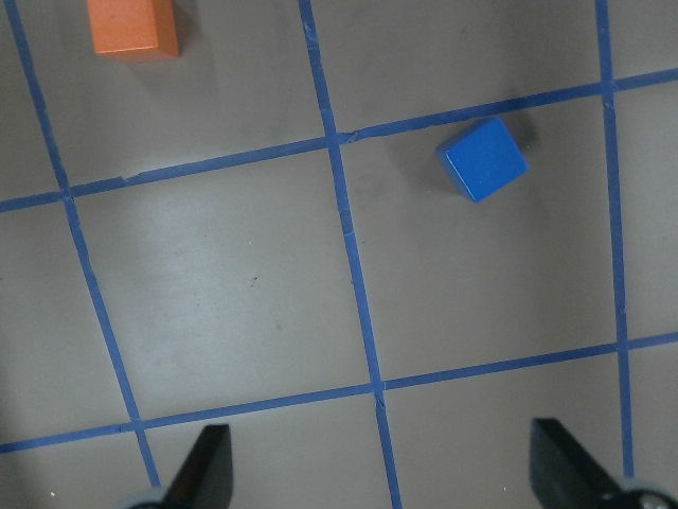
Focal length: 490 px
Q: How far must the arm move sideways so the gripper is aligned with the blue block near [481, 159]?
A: 9.6 cm right
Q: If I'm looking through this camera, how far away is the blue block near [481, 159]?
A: 38.3 cm
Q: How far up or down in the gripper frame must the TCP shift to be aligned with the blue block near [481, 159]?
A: 10.6 cm up
